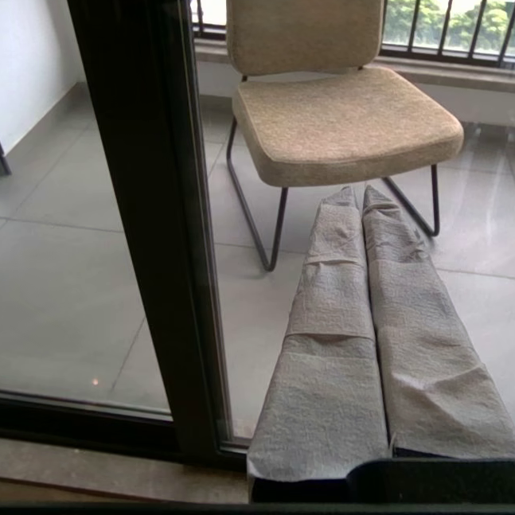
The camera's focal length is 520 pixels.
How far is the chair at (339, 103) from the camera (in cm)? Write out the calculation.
True span ≈ 65.0 cm
Edges: (232, 105), (438, 102)
Span in the image = √((438 − 232)² + (105 − 102)²) = 206 px
Distance from the camera = focal length × true span ÷ span in the image = 520 × 65.0 ÷ 206 = 164.1 cm
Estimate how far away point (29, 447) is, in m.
1.17
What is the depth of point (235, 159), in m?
2.05
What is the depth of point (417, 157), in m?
1.49
